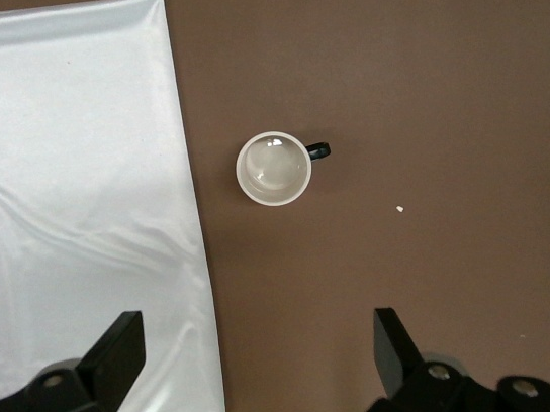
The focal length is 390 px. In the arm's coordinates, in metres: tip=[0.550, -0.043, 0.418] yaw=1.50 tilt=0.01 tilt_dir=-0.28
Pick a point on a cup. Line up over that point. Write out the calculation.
Cup: at (273, 164)
Where the gripper would land: (275, 179)
Error right in the image: about -0.004 m
Error up in the image: about 0.023 m
Image right, in the arm's axes = (cos(yaw), sin(yaw)) = (cos(1.50), sin(1.50)) = (0.071, 0.997)
Image up, in the arm's axes = (-sin(yaw), cos(yaw)) = (-0.997, 0.071)
Move = error right * image right + error up * image up = -0.004 * (0.071, 0.997) + 0.023 * (-0.997, 0.071) = (-0.023, -0.002) m
New position = tip + move = (0.550, -0.043) + (-0.023, -0.002) = (0.527, -0.045) m
Distance to move = sqrt((-0.023)^2 + (-0.002)^2) = 0.023 m
Lined up before moving (within 0.02 m)? 0.023 >= 0.02, so no
